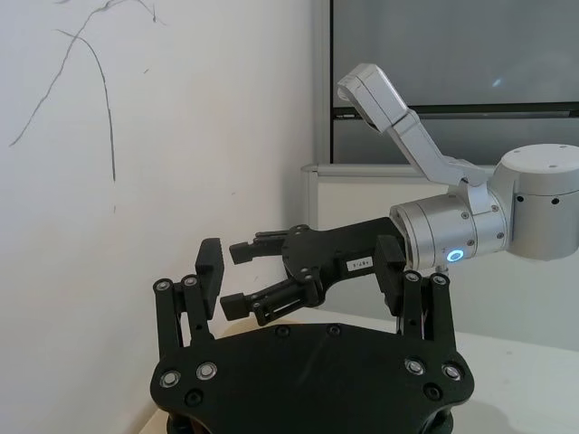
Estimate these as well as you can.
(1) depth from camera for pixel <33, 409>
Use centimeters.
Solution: 25.3cm
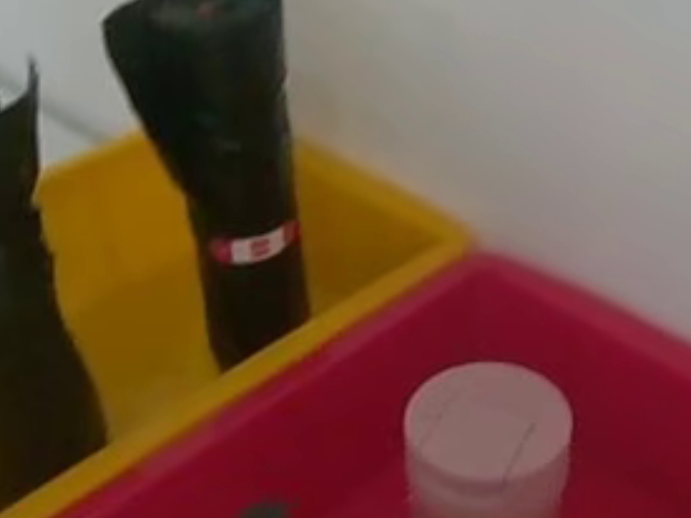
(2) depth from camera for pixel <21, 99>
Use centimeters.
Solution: 30.0cm
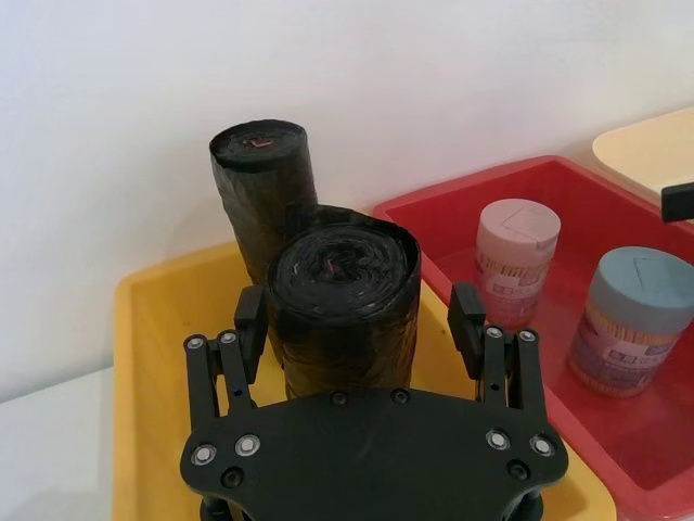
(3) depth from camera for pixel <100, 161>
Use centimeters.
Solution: 23.3cm
